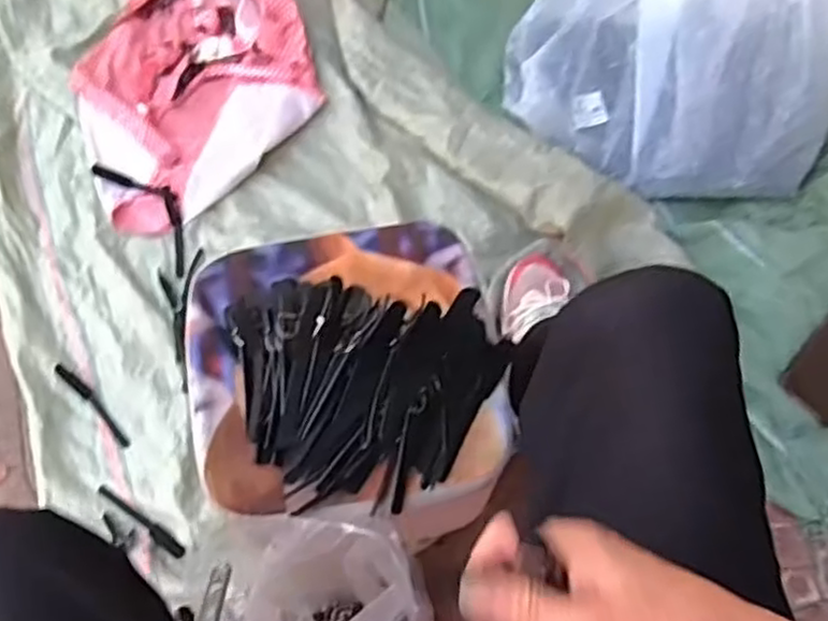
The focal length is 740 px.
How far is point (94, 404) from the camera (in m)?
0.895
